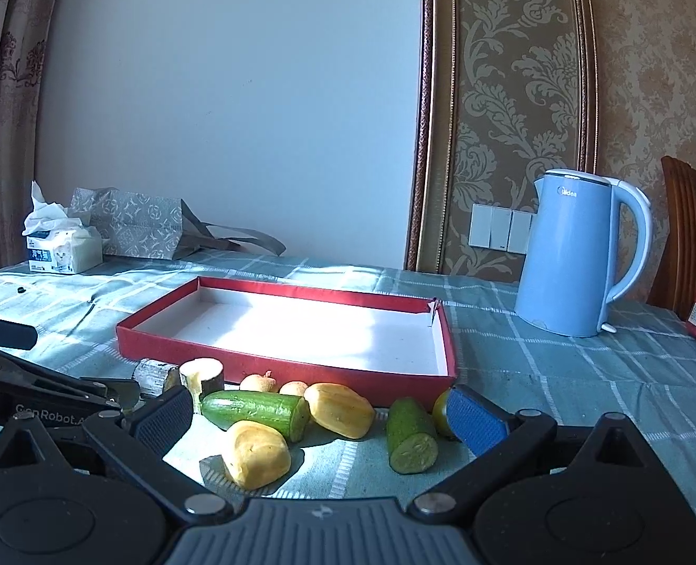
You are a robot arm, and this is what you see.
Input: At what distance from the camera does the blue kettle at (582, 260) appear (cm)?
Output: 48.5
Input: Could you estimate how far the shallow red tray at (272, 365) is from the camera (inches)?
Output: 12.1
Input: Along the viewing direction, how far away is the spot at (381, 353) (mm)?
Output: 406
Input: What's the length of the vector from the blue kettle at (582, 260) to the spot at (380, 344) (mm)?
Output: 319
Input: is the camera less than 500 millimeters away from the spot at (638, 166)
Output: no
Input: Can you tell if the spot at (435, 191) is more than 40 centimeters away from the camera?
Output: yes
